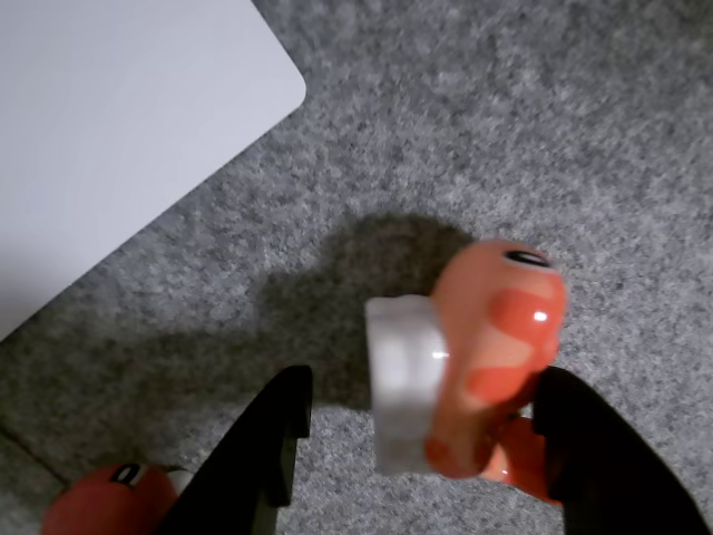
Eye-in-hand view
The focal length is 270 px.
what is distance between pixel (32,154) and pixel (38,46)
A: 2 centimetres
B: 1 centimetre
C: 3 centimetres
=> C
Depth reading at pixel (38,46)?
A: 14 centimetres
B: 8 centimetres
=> B
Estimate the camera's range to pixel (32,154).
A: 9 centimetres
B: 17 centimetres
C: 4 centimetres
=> A
